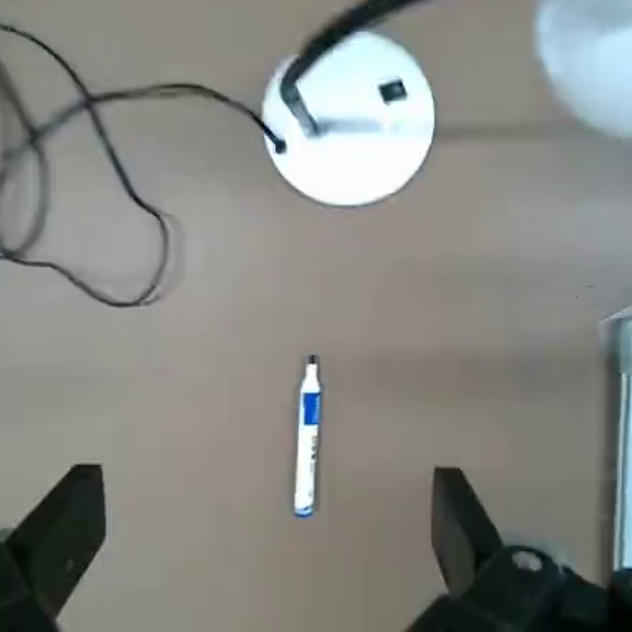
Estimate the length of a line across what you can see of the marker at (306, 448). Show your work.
Actual span ~ 13.8 cm
Opposite edges: (303, 517), (312, 356)
Span in the image = sqrt((312 - 303)**2 + (517 - 356)**2) = 161 px
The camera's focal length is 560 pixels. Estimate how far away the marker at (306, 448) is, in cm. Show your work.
Distance from the camera = focal length * actual span / span in the image = 560 * 13.8 / 161 = 48.0 cm
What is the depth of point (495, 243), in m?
0.46
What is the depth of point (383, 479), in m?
0.48
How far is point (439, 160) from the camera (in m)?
0.46
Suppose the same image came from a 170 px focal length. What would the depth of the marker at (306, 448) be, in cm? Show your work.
Distance from the camera = focal length * actual span / span in the image = 170 * 13.8 / 161 = 14.6 cm
